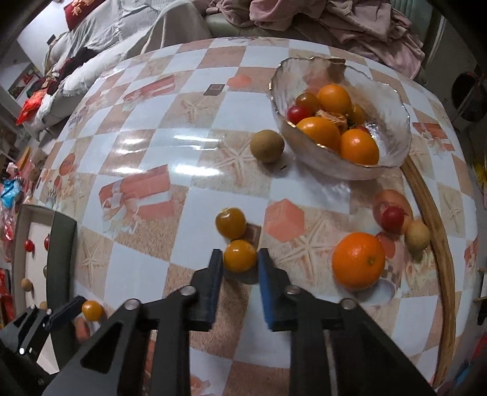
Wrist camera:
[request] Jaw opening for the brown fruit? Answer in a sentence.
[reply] Side to side, the width of the brown fruit is about 2.6 centimetres.
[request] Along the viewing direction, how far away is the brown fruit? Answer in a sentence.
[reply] The range from the camera to the brown fruit is 13.2 centimetres.
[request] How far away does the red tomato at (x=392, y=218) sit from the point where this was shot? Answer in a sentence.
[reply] From the viewpoint of this photo, the red tomato at (x=392, y=218) is 10.9 centimetres away.
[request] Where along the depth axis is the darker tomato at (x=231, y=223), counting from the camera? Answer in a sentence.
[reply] Seen from the camera, the darker tomato at (x=231, y=223) lies at a depth of 12.1 centimetres.
